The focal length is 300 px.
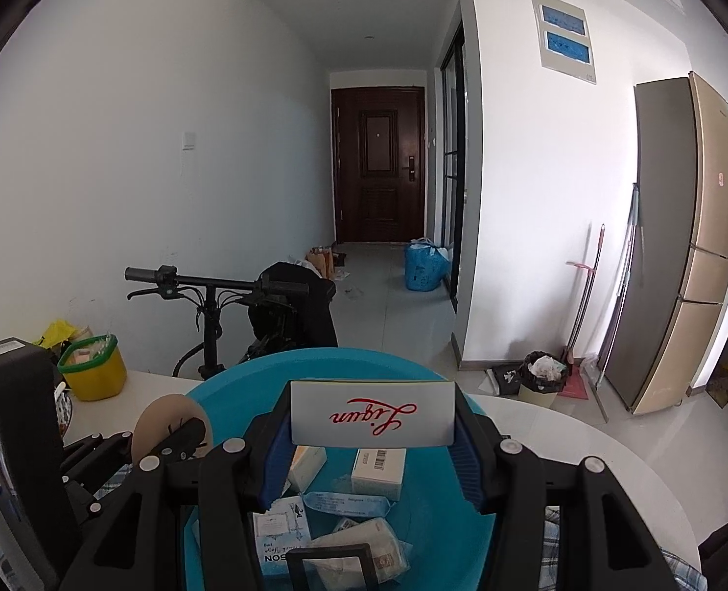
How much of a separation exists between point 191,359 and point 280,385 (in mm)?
1088

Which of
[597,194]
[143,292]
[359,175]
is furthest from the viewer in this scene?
[359,175]

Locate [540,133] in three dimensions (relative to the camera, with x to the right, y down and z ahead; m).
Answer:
(0.799, -0.754, 1.061)

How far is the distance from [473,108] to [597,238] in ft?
3.000

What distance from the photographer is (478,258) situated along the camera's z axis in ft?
4.458

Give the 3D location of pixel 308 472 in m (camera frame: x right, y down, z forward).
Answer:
(-0.061, 0.188, 0.278)

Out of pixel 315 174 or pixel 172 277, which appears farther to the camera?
pixel 315 174

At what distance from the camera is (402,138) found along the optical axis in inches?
139.98

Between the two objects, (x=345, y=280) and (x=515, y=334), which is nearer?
(x=515, y=334)

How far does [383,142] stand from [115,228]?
356.0 centimetres

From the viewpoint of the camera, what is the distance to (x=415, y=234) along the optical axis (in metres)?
4.064

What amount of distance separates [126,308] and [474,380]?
1.646 m

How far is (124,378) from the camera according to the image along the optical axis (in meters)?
0.428

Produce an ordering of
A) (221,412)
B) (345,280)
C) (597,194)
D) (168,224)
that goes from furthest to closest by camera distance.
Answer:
1. (345,280)
2. (597,194)
3. (168,224)
4. (221,412)

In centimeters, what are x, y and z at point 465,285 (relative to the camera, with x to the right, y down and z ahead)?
(55.2, -5.8, 157.1)

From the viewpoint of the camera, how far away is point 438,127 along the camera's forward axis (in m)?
2.660

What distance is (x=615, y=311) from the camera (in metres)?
1.304

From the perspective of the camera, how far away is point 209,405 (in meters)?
0.295

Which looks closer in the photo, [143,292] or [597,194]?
[143,292]

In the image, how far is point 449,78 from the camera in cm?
214.5

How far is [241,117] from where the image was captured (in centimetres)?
143.0

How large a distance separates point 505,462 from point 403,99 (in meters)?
4.213

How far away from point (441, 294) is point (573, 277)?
133.7 cm
